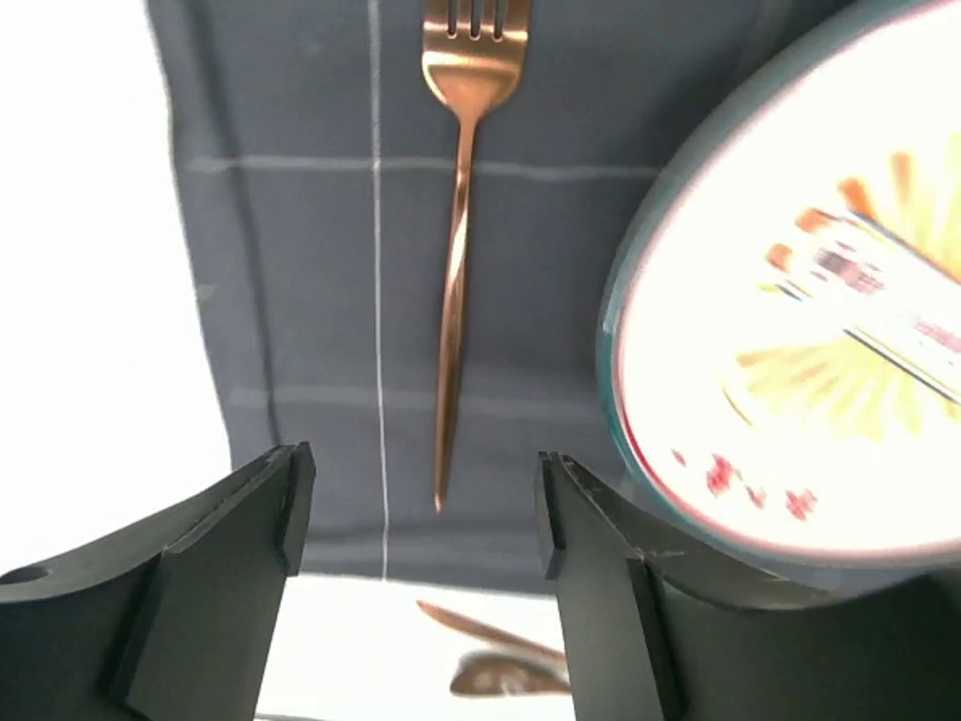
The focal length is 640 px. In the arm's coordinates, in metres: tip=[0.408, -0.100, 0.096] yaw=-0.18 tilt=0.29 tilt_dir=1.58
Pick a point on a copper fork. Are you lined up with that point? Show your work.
Copper fork: at (471, 60)
Spot straight below the gripper: (442, 314)
Gap right in the picture ≈ 0.008 m
Gap up in the picture ≈ 0.078 m
Picture right, in the arm's axes = (cos(yaw), sin(yaw)) = (cos(-0.18), sin(-0.18)) = (0.984, -0.179)
Picture up, in the arm's axes = (-sin(yaw), cos(yaw)) = (0.179, 0.984)
Move = gap right × picture right + gap up × picture up = 0.008 × (0.984, -0.179) + 0.078 × (0.179, 0.984) = (0.022, 0.075) m
Goal = tip + move = (0.408, -0.100) + (0.022, 0.075) = (0.430, -0.025) m
Distance to move = √(0.022² + 0.075²) = 0.078 m
Lined up (within 0.02 m)? 0.078 ≥ 0.02, so no
